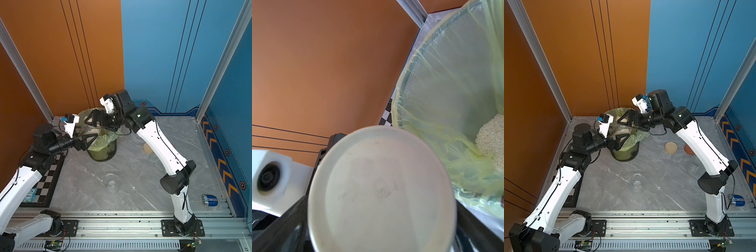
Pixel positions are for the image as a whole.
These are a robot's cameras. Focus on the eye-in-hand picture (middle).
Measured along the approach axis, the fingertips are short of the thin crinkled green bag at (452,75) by 21.2 centimeters.
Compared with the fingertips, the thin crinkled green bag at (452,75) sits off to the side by 13.8 centimeters right.
